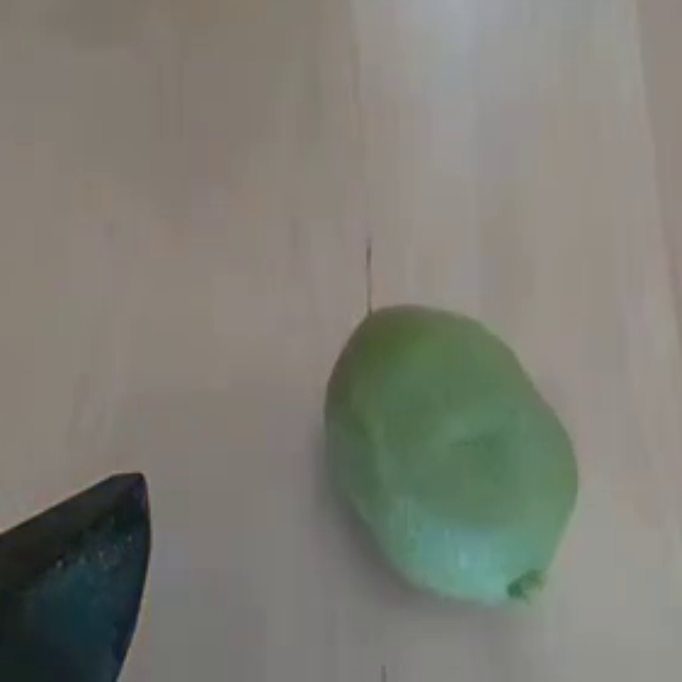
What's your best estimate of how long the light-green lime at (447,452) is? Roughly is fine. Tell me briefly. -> I'd put the light-green lime at (447,452) at 6 cm.
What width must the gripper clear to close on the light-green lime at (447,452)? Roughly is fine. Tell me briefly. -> Around 4 cm across.
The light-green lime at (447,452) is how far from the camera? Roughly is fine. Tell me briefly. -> Somewhere near 14 cm.
